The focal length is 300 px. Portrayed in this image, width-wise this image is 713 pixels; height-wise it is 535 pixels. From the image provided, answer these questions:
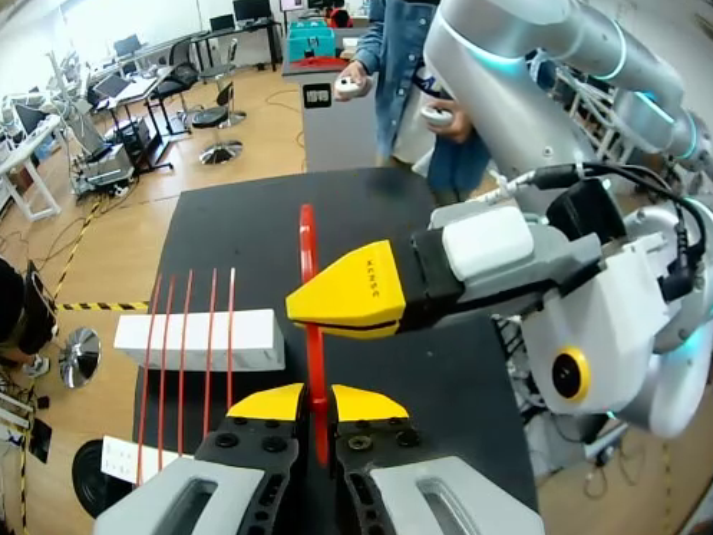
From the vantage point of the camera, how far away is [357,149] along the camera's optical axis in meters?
1.827

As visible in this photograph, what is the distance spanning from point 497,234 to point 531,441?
1256 millimetres

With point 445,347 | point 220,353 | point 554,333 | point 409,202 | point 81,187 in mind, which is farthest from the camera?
point 81,187

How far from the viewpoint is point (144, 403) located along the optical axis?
0.405 meters

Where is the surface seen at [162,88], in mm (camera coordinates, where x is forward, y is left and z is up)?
(2051, 1775, 1695)

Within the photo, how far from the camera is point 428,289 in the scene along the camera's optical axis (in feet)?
0.340

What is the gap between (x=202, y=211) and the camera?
0.707 metres

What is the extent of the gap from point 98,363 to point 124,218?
3.843 feet

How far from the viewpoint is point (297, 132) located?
8.091 ft

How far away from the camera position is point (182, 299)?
0.551m

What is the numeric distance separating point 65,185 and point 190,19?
3.326 m

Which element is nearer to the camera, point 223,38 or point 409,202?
point 409,202

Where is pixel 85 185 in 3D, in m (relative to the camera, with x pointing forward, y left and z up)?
(1.840, 2.412, 0.726)

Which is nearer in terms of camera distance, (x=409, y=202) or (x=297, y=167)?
(x=409, y=202)

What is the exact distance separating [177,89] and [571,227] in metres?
3.117

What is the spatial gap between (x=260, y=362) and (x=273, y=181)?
52.1 centimetres

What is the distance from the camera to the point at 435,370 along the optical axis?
19.57 inches

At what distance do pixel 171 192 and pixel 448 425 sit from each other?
231.6 cm

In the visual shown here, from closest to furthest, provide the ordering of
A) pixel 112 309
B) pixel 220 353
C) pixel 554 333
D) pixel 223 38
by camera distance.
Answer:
1. pixel 554 333
2. pixel 220 353
3. pixel 112 309
4. pixel 223 38

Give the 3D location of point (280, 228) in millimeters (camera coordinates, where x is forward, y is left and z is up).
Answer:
(677, 173, 89)

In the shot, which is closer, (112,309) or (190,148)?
(112,309)

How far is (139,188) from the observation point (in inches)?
77.99

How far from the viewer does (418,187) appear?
0.785 metres
